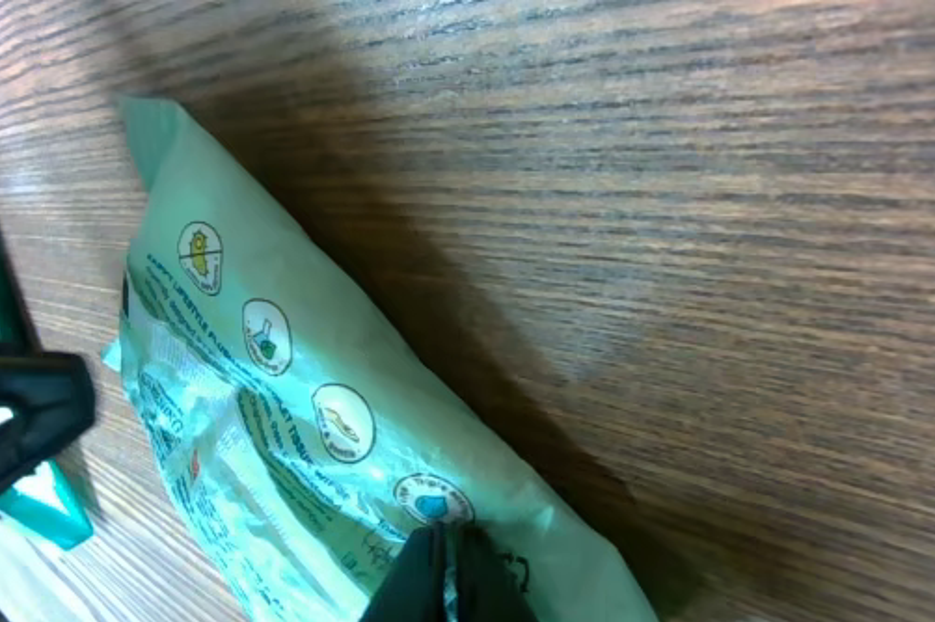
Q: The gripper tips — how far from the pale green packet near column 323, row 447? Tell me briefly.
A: 26 millimetres away.
